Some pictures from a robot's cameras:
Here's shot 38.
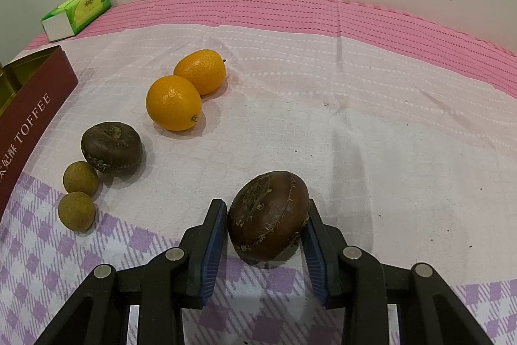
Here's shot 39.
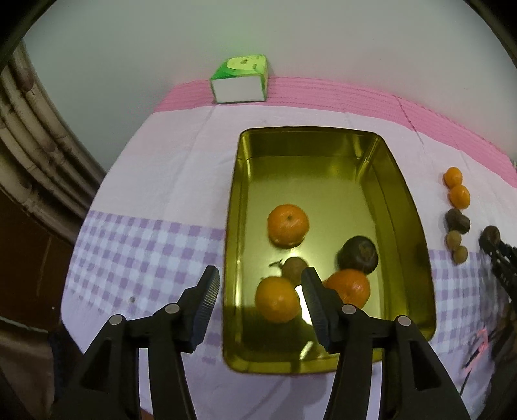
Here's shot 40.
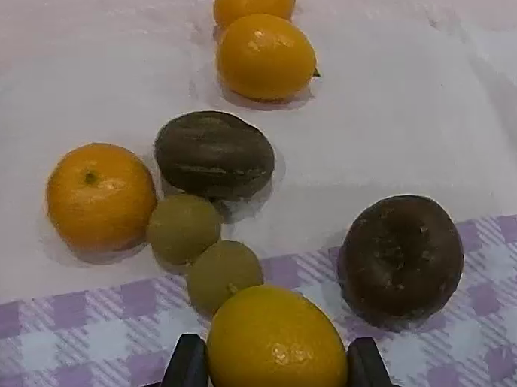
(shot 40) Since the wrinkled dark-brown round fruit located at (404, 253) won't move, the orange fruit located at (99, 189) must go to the right in the image to meet it.
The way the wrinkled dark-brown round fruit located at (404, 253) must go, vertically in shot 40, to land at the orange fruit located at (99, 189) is up.
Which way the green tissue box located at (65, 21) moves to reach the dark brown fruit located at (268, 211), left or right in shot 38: right.
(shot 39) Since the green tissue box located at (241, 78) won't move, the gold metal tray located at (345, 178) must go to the left in the image to meet it.
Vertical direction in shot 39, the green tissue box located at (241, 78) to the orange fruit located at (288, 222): down.
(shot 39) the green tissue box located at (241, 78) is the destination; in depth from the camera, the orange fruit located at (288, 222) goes farther
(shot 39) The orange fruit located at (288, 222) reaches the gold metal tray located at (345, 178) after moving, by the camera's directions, 8.0 cm right, 5.2 cm up and 5.1 cm forward.
